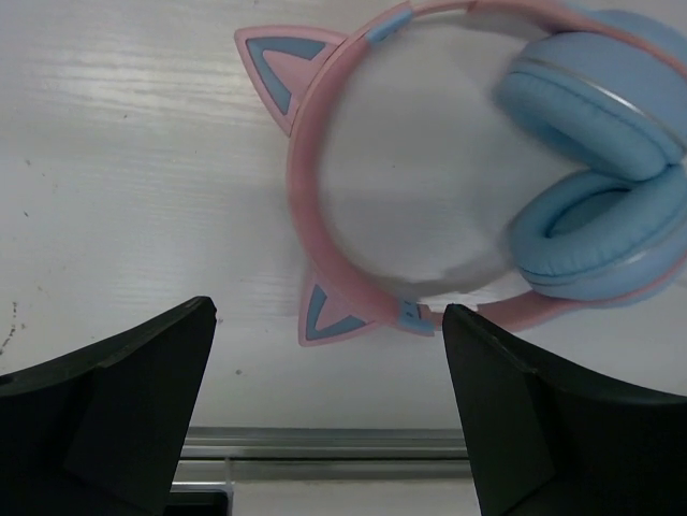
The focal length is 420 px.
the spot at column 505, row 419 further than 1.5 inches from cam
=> yes
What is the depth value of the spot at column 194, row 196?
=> about 9.4 inches
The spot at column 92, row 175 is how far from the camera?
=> about 9.1 inches
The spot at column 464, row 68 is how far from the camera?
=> about 9.1 inches
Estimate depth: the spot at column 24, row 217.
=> about 9.2 inches
